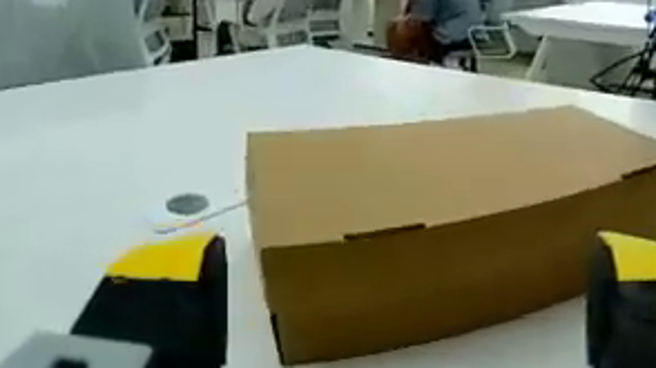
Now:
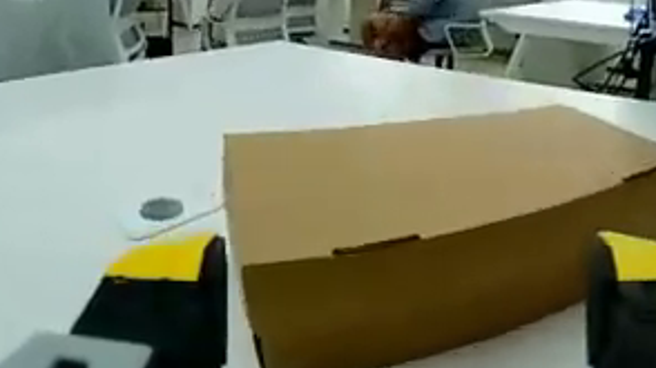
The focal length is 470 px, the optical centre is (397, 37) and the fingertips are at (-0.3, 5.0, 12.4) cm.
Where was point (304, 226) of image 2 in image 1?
[319, 216]
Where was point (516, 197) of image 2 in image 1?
[519, 190]
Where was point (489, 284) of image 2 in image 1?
[494, 272]
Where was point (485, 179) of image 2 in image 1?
[492, 174]
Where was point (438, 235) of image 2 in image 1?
[442, 224]
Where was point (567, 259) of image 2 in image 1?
[571, 250]
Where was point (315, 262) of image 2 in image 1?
[328, 246]
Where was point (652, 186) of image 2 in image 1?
[653, 183]
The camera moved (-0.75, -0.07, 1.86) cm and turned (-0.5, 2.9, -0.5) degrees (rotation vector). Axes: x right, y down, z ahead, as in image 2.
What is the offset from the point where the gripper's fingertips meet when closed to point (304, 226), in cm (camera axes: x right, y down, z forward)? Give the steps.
Same point in image 1: (319, 216)
Lens distortion: too large to triangulate
Estimated depth ≈ 20.3 cm
Right of the camera ≈ -4.3 cm
Down from the camera ≈ 8.8 cm
Offset = (right, down, depth) - fingertips = (-4.3, 8.8, 20.3) - (-0.3, 5.0, 12.4) = (-4.0, 3.8, 7.9) cm
Between the fingers? no
